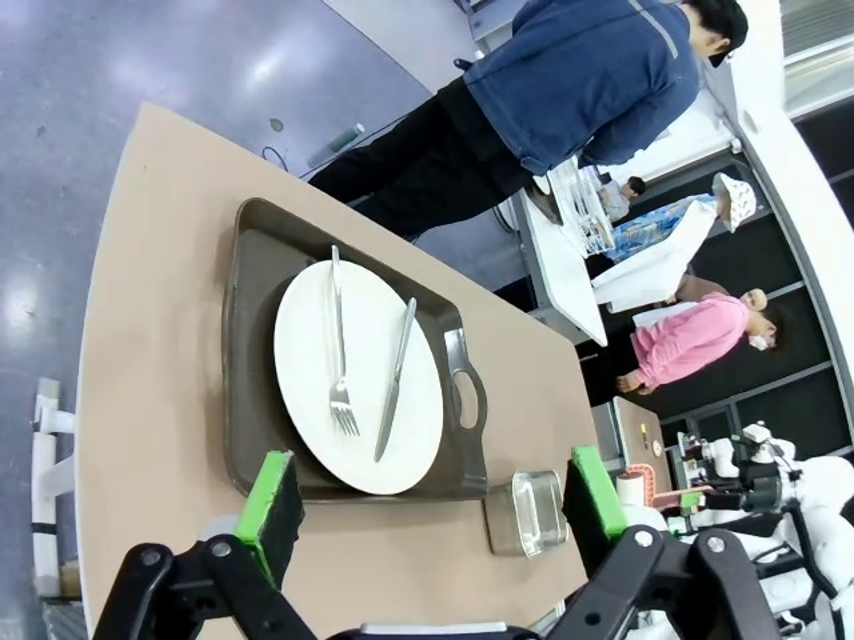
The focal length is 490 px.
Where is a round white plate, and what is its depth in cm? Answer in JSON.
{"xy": [375, 310], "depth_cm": 56.2}
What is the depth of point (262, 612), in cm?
8.0
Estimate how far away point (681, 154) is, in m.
4.137
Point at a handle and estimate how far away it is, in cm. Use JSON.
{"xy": [410, 306], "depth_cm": 60.3}
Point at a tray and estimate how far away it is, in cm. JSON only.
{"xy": [274, 246], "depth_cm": 47.5}
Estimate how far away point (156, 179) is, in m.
0.377
